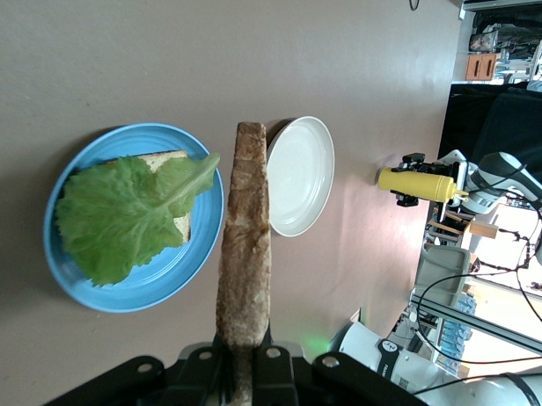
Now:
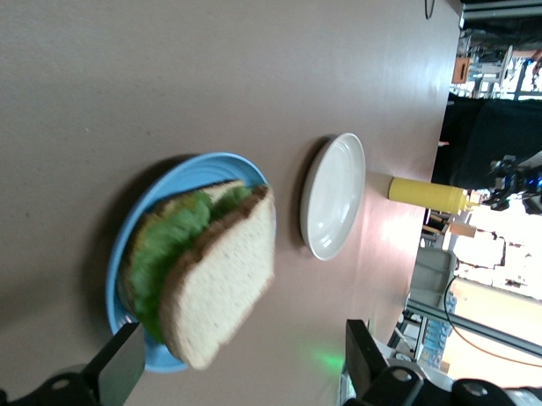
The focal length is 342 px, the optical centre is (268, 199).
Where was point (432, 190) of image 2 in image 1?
[419, 178]
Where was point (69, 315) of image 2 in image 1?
[17, 252]
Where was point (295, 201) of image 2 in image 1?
hidden
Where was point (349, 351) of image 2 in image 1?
on the gripper
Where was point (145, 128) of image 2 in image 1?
[85, 100]
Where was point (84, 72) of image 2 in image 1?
[22, 50]
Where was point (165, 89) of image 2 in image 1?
[104, 67]
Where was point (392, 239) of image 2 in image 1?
[385, 229]
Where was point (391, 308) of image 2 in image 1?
[390, 301]
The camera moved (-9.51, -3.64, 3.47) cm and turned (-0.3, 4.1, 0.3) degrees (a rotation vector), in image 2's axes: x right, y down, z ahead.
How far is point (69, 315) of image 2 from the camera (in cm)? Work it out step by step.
In image 1: (17, 252)
Lens distortion: small
With the camera's turn undone = (17, 252) rotated by (0.3, -4.1, -0.3) degrees = (-22, 255)
Parallax in x = -22 - 69 = -91 px
Pixels from centre = -22 - 268 = -290 px
Depth = (focal length × move right - pixels from centre × move ahead) / parallax = (342 × (-9.51) - (-290) × 3.47) / (-91) = (-3252.42 - (-1006.3)) / (-91) = -2246.12 / (-91) = 24.7 cm
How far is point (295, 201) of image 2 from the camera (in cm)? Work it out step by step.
In image 1: hidden, so can't triangulate
Estimated depth ≈ 47.3 cm
